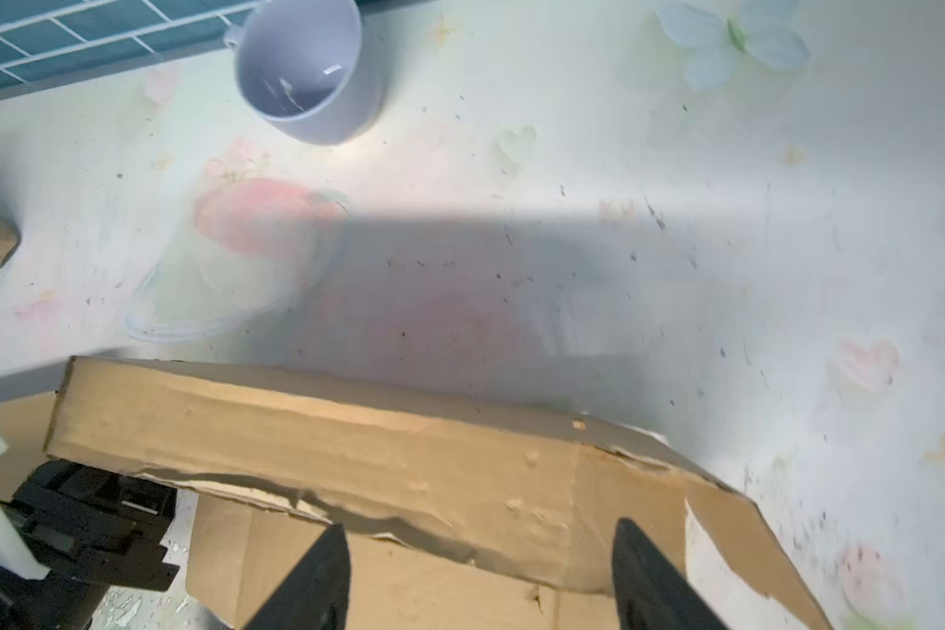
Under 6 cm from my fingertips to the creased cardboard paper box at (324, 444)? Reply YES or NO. NO
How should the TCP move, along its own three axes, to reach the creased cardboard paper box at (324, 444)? 6.4 cm to the left, 4.2 cm down and 7.4 cm forward
